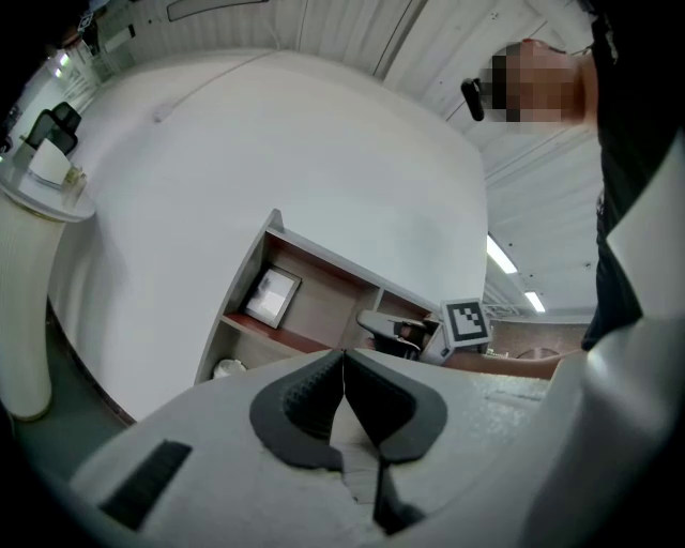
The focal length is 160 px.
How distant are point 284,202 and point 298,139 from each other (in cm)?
31.2

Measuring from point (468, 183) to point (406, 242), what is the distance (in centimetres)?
76.0

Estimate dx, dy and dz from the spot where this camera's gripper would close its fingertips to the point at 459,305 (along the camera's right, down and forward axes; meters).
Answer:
(0.151, -0.007, 0.081)

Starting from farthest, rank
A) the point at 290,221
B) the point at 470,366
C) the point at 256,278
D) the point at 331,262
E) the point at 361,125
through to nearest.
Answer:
the point at 361,125, the point at 290,221, the point at 256,278, the point at 331,262, the point at 470,366

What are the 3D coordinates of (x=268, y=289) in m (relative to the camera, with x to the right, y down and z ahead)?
(-0.203, 0.048, 0.412)

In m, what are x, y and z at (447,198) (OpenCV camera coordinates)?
(0.544, -0.383, 0.714)

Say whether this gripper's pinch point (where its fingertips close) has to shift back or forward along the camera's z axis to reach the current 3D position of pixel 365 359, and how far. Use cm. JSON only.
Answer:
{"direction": "back", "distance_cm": 2.1}

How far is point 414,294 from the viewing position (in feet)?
1.859

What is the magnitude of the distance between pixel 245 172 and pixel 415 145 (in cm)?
86.5

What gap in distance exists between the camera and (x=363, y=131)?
2.063ft

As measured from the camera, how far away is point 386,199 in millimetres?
596

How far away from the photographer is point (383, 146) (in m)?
0.646

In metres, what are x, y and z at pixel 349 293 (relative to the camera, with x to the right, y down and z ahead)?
(0.019, 0.068, 0.495)

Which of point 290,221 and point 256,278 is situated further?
point 290,221

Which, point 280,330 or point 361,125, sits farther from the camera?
point 361,125

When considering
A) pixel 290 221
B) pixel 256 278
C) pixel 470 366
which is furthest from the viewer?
pixel 290 221

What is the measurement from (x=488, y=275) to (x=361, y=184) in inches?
144.32

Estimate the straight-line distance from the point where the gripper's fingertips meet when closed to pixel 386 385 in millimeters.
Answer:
46

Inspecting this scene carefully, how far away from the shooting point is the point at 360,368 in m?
0.086

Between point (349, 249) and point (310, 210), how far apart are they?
0.601 ft

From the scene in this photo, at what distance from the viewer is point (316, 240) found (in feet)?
1.637

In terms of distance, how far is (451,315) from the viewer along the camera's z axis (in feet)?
0.610

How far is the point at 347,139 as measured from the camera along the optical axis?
594 mm

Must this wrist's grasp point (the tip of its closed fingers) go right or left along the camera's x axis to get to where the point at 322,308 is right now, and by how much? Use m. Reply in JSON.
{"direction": "left", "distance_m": 0.069}

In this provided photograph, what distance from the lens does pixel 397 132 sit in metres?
0.698

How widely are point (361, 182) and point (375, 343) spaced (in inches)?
22.39

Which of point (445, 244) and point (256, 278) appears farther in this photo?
point (445, 244)
